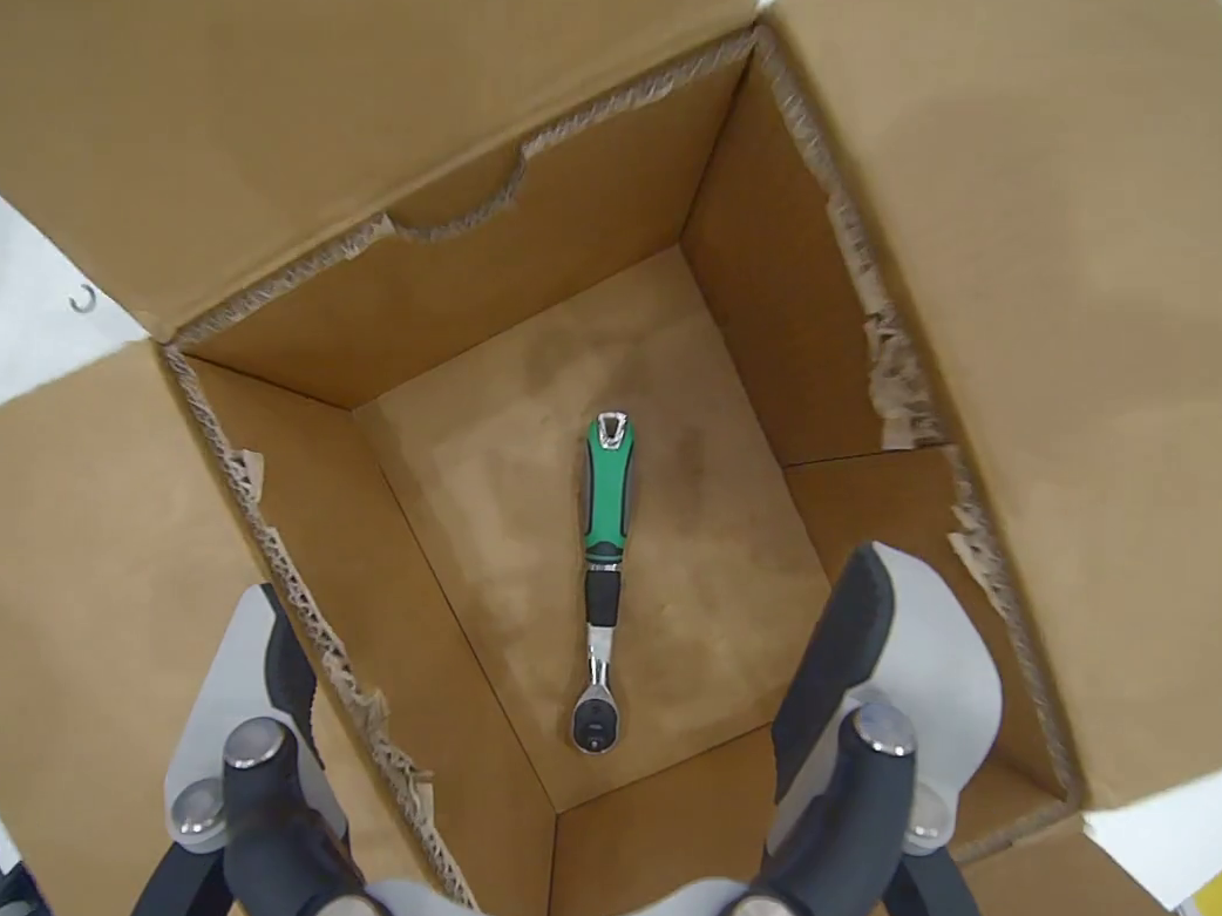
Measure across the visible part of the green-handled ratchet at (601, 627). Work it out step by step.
True size ≈ 20.1 cm
Edge pixels: (596, 753), (610, 410)
Size in pixels = √((610 - 596)² + (753 - 410)²) = 343 px
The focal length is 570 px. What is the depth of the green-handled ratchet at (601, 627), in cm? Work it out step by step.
Depth = focal length × true size / size in pixels = 570 × 20.1 / 343 = 33.4 cm
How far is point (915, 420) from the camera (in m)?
0.202
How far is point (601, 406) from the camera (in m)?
0.346
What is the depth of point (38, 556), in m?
0.187
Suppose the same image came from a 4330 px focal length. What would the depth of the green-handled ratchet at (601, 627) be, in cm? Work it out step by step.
Depth = focal length × true size / size in pixels = 4330 × 20.1 / 343 = 253.7 cm
